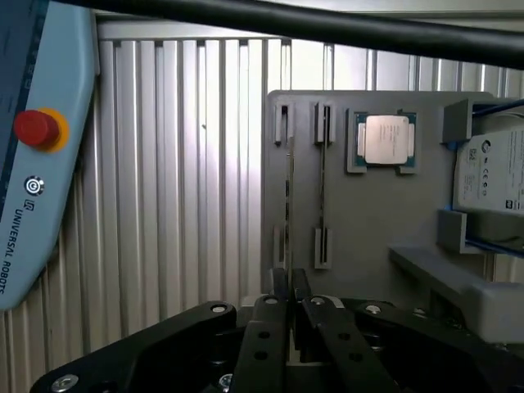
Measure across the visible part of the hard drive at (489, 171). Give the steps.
Actual size ≈ 5.9 cm
Edge pixels: (489, 133), (489, 210)
Size in the image = 210 - 133 = 77 px
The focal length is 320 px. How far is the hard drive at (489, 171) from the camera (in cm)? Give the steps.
Depth = focal length × actual size / size in the image = 320 × 5.9 / 77 = 24.5 cm
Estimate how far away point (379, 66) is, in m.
0.296
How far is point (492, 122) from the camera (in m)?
0.241
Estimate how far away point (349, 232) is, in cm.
30.0
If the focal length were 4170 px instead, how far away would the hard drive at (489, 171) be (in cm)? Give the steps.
Depth = focal length × actual size / size in the image = 4170 × 5.9 / 77 = 319.5 cm
